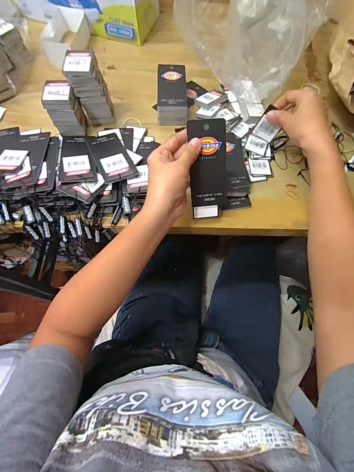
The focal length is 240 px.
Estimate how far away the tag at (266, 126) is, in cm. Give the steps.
Edges: (276, 107), (257, 137)
True size ≈ 5.6 cm
Size in the image = √((276 − 257)² + (137 − 107)²) = 36 px
Depth = focal length × true size / size in the image = 240 × 5.6 / 36 = 37.3 cm
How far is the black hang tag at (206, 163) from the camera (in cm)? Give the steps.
Edges: (205, 119), (210, 205)
True size ≈ 11.4 cm
Size in the image = √((210 − 205)² + (205 − 119)²) = 86 px
Depth = focal length × true size / size in the image = 240 × 11.4 / 86 = 31.8 cm
